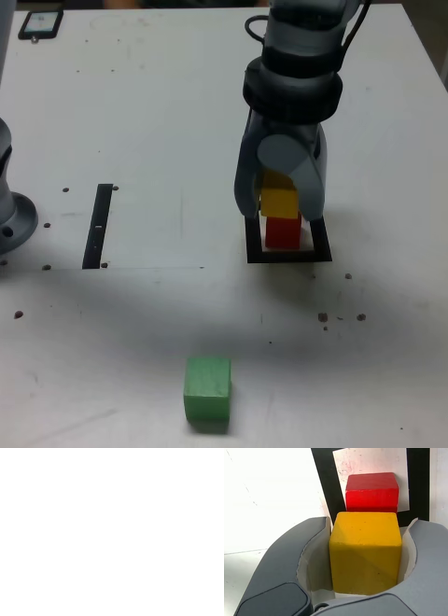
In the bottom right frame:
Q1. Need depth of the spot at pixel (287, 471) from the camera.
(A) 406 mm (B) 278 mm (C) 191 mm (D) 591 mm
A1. (C) 191 mm

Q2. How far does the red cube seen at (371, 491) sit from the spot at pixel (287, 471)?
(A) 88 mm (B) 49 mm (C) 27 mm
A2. (A) 88 mm

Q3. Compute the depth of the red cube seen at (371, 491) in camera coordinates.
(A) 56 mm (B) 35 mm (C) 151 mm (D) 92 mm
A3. (C) 151 mm

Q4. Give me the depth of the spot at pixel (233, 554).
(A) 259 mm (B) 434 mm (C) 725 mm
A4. (A) 259 mm

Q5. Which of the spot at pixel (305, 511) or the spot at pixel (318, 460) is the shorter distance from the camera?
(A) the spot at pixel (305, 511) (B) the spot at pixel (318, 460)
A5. (B) the spot at pixel (318, 460)

